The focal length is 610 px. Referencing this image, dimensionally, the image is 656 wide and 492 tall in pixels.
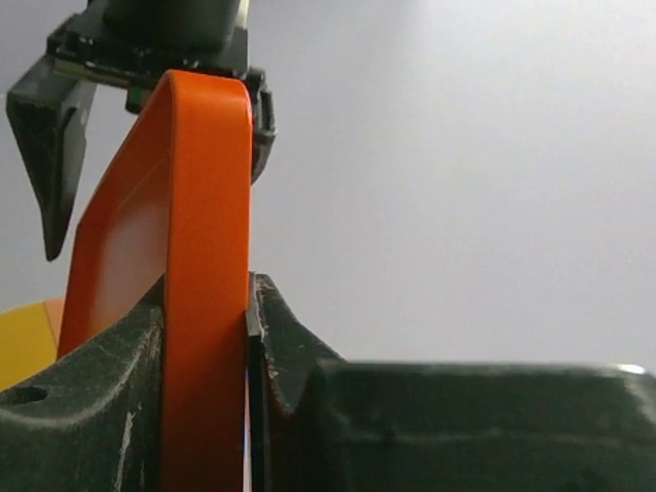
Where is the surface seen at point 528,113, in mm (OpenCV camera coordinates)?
(284, -192, 912)

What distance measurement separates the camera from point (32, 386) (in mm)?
74

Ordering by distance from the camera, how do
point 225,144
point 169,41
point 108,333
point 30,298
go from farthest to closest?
point 30,298, point 169,41, point 225,144, point 108,333

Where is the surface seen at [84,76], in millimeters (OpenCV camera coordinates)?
(-93, -65, 218)

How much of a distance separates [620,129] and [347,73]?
1.299 ft

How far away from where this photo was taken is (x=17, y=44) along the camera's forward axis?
0.722 metres

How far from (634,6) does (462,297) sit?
0.544 m

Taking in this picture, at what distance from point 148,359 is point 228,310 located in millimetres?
27

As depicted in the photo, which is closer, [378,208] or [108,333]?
[108,333]

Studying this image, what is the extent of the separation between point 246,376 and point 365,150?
774 millimetres

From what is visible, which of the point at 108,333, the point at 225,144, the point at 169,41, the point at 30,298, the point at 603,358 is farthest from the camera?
the point at 603,358

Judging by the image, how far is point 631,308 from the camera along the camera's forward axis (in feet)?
2.802

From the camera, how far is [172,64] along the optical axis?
231 millimetres

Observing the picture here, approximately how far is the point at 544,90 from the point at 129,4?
0.812 m

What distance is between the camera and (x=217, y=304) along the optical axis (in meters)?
0.111

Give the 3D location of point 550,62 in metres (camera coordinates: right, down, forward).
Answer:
(0.326, -0.274, 0.937)

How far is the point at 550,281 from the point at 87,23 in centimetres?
74.2

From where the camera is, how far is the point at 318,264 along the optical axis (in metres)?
0.813

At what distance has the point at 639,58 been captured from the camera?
951mm

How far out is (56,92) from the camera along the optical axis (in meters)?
0.226

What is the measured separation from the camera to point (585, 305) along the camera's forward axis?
0.848 metres

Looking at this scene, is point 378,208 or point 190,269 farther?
point 378,208

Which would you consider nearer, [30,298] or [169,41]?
[169,41]
